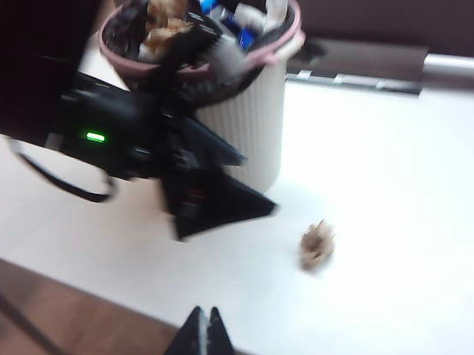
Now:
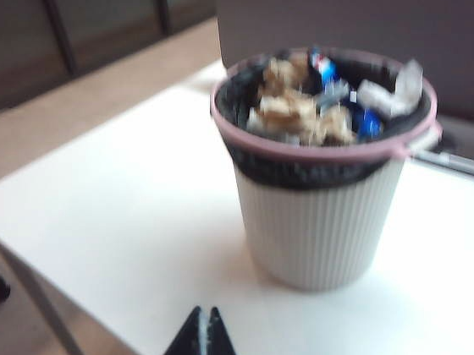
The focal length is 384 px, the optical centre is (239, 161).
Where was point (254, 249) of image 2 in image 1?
hidden
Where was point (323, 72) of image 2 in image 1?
[203, 1]
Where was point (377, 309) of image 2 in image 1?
[286, 205]
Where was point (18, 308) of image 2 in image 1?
out of view
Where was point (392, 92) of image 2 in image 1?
[265, 12]
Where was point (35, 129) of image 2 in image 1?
out of view
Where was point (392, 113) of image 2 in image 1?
[265, 29]
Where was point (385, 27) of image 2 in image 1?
out of view
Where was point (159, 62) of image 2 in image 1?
hidden
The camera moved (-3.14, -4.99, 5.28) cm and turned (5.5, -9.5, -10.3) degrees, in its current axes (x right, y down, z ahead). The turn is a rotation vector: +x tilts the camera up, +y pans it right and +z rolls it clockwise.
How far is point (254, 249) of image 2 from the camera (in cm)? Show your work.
Same point in image 1: hidden, so can't triangulate
Depth by eye ≈ 54.3 cm
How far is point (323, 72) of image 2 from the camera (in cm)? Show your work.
Same point in image 1: (203, 1)
Lens distortion: small
Without the rotation = (203, 1) rotated by (-5.5, 9.5, 10.3) degrees = (292, 44)
Disparity in x = 292 − 323 = -31 px
Pixels from centre = 292 − 239 = 53 px
Depth = (focal length × move right − pixels from centre × move ahead) ÷ disparity = (384 × (-3.14) − 53 × 5.28) ÷ (-31) = (-1205.76 − 279.84) ÷ (-31) = -1485.6 ÷ (-31) = 47.9 cm
